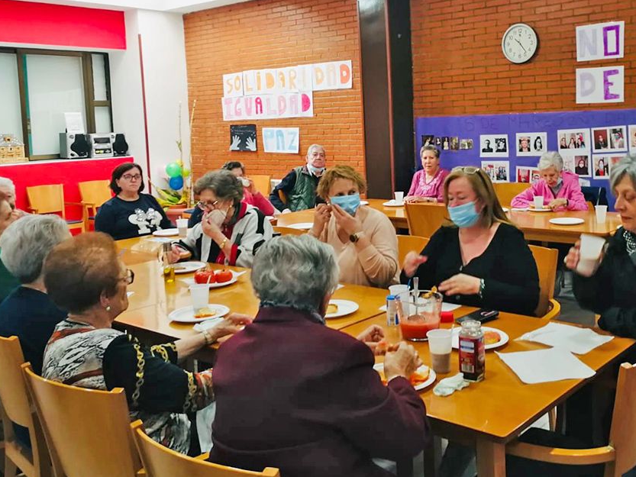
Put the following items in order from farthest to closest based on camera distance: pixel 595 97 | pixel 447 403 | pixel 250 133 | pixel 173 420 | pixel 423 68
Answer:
pixel 250 133
pixel 423 68
pixel 595 97
pixel 173 420
pixel 447 403

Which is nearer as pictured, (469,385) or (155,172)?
(469,385)

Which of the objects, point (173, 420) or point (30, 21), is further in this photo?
point (30, 21)

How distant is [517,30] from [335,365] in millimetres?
6207

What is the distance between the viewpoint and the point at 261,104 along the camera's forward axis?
30.5 feet

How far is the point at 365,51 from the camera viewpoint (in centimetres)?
765

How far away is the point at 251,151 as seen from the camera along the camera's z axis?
9.56m

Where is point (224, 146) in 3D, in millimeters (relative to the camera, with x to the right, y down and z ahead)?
(-1342, -1312, 9963)

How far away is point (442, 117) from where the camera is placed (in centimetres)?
766

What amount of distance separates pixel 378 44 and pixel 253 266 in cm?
612

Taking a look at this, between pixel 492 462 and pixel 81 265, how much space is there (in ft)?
4.25

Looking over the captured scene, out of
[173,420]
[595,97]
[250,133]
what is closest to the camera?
[173,420]

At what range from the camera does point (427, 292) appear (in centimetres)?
266

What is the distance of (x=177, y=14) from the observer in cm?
1000

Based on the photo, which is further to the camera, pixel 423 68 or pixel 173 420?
pixel 423 68

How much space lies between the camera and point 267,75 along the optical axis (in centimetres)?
916

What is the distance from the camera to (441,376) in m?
2.10

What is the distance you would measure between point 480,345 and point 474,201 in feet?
3.83

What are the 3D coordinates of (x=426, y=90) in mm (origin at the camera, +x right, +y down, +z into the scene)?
(1223, -1671, 7748)

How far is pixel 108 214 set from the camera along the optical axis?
17.1 ft

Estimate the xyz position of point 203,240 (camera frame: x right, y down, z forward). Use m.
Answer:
(-0.69, 0.01, 4.19)

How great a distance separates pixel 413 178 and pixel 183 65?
448cm

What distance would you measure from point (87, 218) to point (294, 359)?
764 cm
